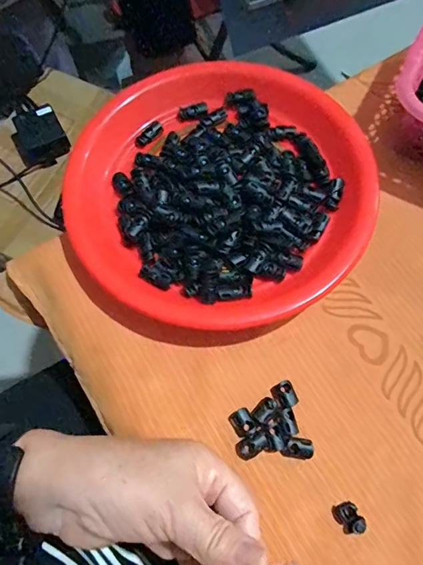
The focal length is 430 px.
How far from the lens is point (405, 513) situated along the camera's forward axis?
30.0 cm

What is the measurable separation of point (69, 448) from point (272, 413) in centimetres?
15.2

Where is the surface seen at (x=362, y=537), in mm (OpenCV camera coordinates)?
(105, 178, 299)

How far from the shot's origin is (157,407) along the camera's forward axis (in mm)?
327

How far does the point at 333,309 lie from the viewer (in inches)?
14.10

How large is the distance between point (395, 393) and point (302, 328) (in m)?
0.087

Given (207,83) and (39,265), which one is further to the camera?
(207,83)

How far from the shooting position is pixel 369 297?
361mm

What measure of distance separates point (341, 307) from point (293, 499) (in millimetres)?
152

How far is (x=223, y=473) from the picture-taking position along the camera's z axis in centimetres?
25.7

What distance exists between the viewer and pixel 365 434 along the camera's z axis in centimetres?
32.5

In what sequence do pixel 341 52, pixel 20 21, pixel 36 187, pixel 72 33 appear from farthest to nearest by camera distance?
pixel 72 33 > pixel 20 21 > pixel 36 187 > pixel 341 52

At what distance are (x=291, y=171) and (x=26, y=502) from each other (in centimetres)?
31.0

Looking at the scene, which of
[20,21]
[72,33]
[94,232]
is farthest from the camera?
[72,33]

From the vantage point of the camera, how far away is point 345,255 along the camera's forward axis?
0.335 meters

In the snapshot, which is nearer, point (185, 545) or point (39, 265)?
point (185, 545)

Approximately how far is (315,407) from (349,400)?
0.090ft

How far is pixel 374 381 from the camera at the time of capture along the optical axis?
0.341 m

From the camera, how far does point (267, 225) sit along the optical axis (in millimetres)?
347

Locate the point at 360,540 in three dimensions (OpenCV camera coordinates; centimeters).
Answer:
(10.4, 17.9, 29.8)

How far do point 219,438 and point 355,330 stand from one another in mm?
142

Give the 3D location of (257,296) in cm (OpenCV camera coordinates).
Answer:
(3.6, 1.1, 33.5)

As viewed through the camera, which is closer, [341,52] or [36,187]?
[341,52]
